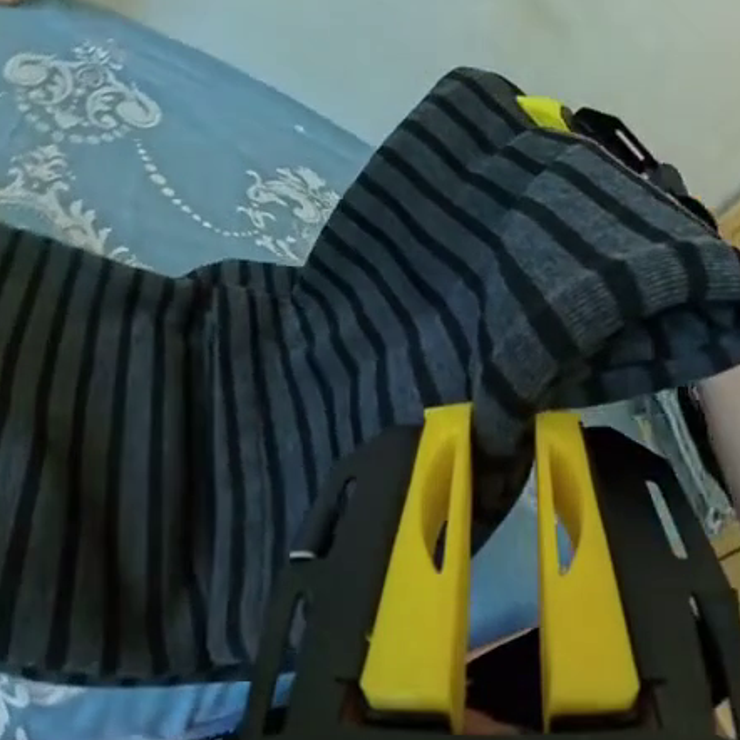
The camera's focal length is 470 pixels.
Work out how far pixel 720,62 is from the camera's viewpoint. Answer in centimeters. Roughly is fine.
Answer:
Pixel 720,62 sits about 83 cm away.
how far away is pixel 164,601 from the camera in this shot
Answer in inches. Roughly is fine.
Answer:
Roughly 8 in.
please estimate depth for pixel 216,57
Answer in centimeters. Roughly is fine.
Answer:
Approximately 74 cm.
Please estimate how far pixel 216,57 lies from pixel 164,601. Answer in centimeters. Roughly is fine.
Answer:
approx 87 cm
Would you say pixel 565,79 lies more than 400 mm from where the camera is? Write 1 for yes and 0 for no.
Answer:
1
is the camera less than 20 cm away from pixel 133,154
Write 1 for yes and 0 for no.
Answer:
0
